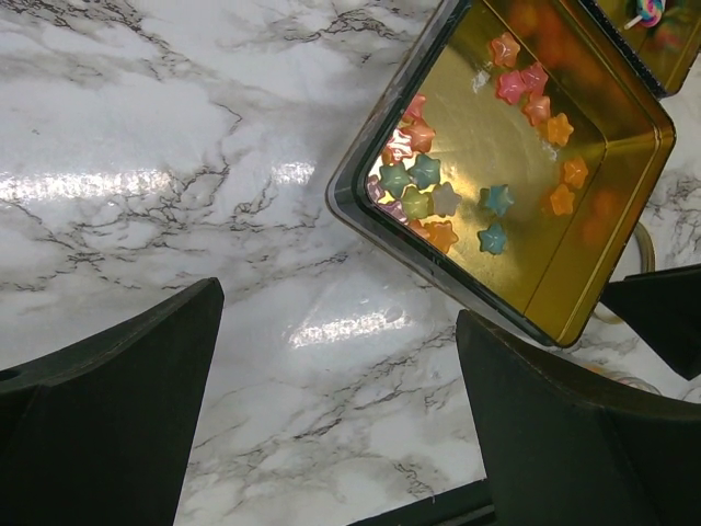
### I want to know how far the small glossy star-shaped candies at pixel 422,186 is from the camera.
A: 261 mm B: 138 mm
A

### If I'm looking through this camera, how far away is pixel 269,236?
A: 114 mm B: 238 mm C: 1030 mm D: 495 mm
B

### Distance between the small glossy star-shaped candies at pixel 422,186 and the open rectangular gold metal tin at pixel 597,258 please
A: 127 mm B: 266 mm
A

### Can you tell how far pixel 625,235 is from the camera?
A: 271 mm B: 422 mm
A

